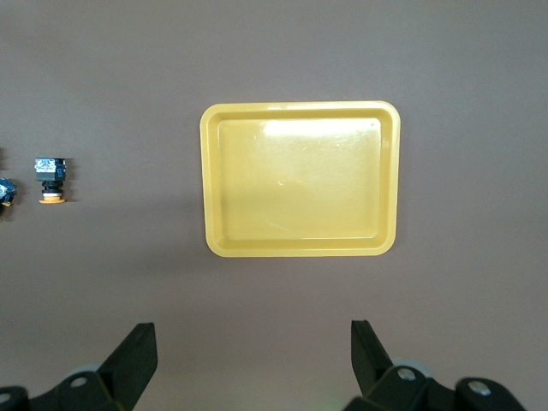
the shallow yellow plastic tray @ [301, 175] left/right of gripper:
right
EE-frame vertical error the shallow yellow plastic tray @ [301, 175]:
up: 6.6 centimeters
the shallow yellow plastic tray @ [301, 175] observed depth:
58.9 centimeters
